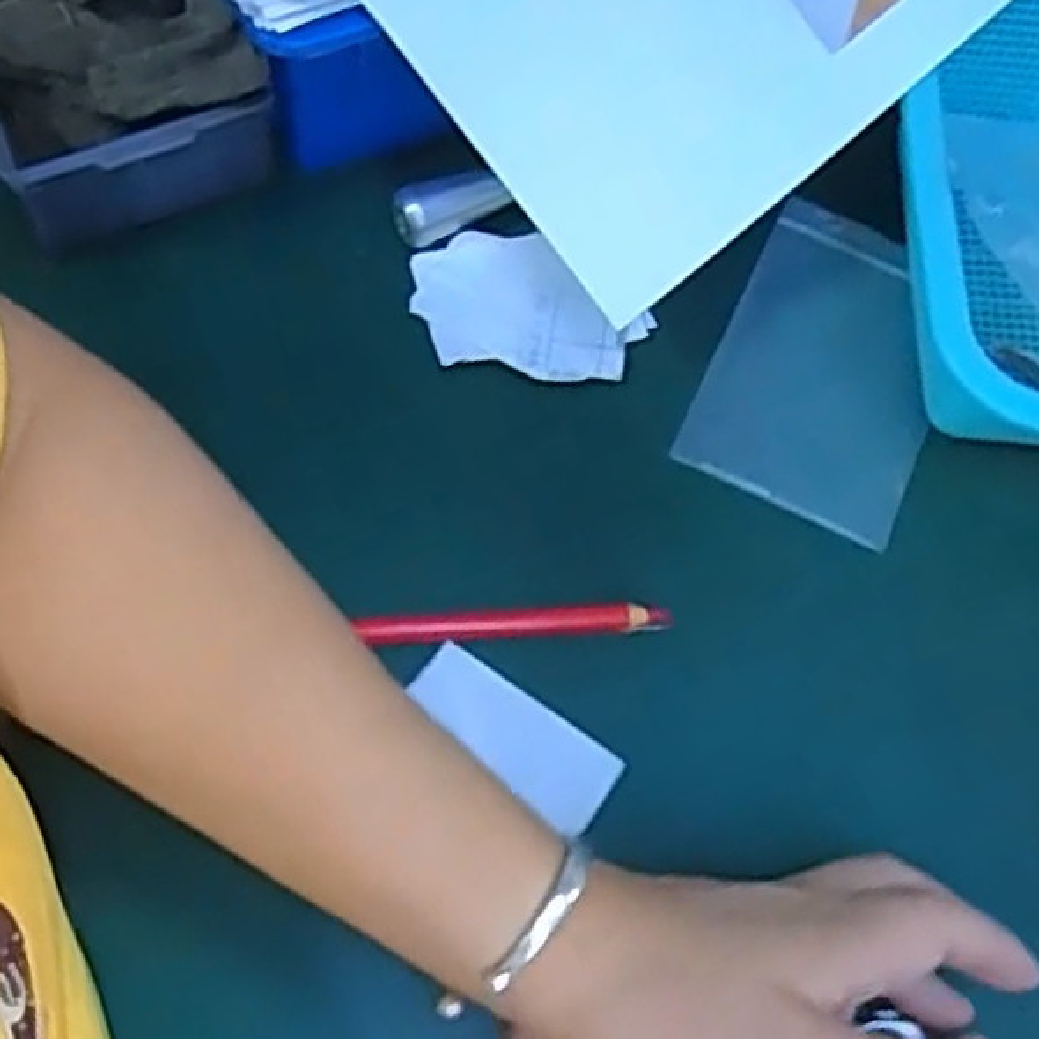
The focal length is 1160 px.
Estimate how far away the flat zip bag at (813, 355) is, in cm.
42.3
